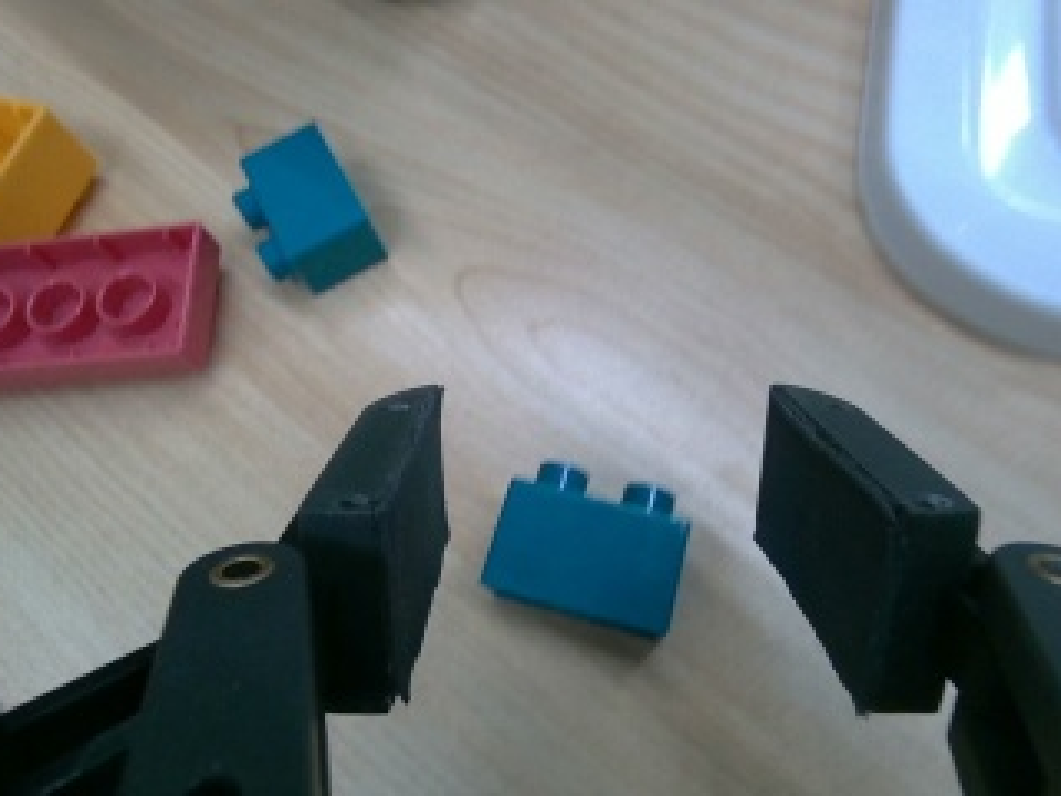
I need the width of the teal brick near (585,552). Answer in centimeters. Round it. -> 2 cm
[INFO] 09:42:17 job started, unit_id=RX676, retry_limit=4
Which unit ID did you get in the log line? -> RX676
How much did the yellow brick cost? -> I can't tell that from the photo
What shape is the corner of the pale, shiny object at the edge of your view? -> Smoothly rounded
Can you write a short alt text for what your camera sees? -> A robot gripper is open around a teal toy brick on a wooden surface, with other colourful bricks nearby.
